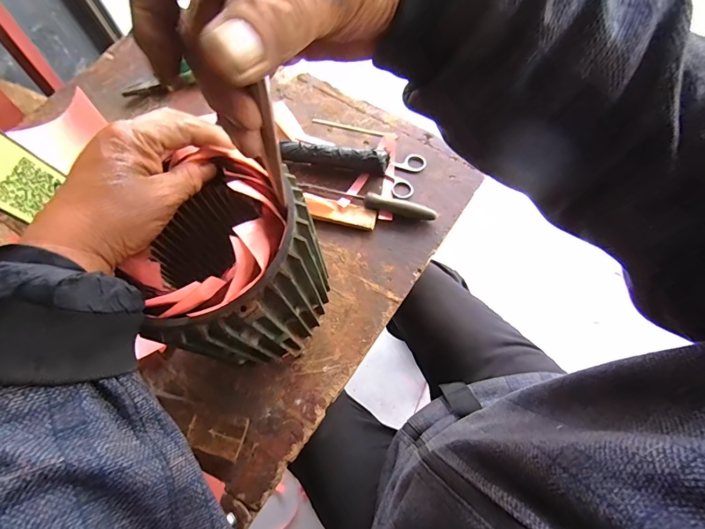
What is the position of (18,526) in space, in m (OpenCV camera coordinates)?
(-0.155, 0.122, 0.171)

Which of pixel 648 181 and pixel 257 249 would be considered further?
pixel 257 249

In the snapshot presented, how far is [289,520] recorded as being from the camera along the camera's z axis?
94.7 centimetres

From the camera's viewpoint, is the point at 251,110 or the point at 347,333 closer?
the point at 251,110

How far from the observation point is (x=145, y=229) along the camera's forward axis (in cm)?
25.7

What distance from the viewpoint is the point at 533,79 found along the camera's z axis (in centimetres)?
18.7

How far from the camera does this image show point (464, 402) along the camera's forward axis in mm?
455

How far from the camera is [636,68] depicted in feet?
0.60

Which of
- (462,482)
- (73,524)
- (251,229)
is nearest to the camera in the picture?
(73,524)

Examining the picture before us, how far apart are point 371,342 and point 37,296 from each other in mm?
361

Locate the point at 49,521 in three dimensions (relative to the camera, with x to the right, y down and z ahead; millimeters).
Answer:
(-145, 123, 176)

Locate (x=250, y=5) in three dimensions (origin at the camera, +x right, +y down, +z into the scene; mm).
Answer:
(-35, -89, 127)

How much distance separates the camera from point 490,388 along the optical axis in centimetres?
50.1

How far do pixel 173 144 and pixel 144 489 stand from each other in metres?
0.22

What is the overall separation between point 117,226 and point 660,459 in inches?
12.56

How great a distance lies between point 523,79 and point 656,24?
0.07 m

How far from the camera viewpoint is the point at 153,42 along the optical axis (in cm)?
16.2

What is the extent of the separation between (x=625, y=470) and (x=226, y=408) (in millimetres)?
414

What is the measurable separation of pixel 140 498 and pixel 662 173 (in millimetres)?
329

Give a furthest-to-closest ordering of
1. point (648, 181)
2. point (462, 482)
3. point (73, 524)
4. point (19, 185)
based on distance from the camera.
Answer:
point (19, 185)
point (462, 482)
point (648, 181)
point (73, 524)

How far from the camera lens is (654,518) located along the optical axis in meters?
0.16

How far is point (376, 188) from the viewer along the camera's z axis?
1.892ft

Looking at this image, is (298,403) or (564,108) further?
(298,403)
